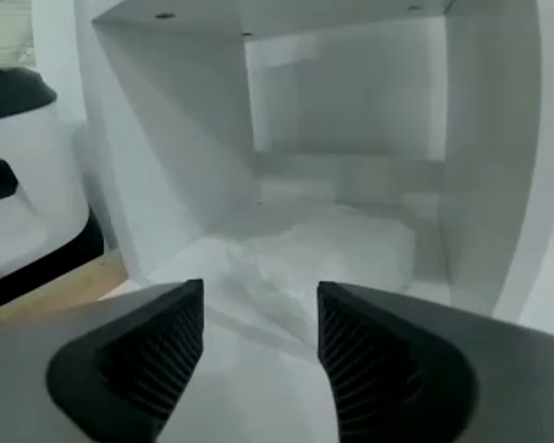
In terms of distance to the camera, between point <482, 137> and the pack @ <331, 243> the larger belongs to the pack @ <331, 243>.
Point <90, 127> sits 18.3 cm from the camera.
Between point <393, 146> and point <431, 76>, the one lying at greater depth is point <393, 146>.
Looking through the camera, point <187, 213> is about 28.6 cm away.
